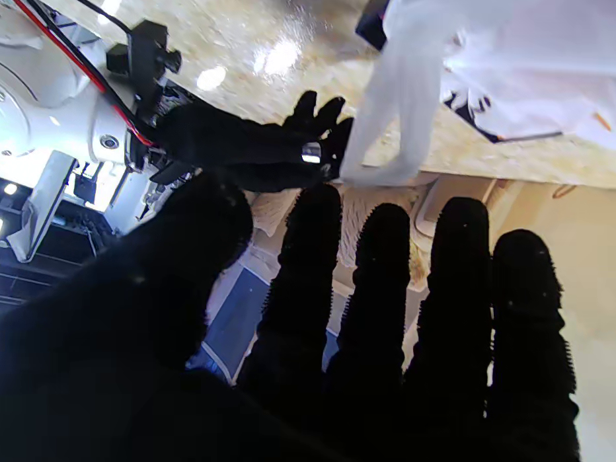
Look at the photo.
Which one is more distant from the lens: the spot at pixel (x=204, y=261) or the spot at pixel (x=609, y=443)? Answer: spot at pixel (x=609, y=443)
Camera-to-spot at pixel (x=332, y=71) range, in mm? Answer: 426
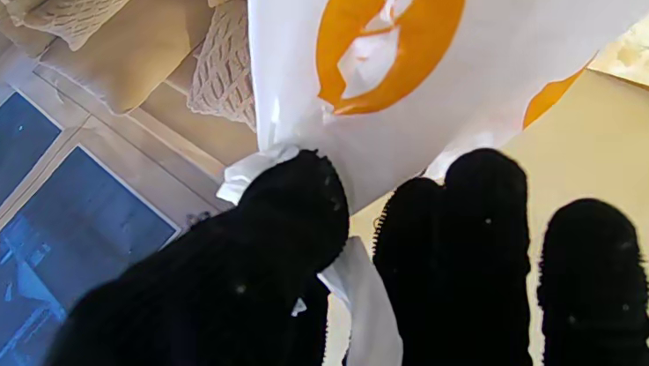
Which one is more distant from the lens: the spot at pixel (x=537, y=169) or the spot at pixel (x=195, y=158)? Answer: spot at pixel (x=195, y=158)
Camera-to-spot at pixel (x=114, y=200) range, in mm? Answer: 531
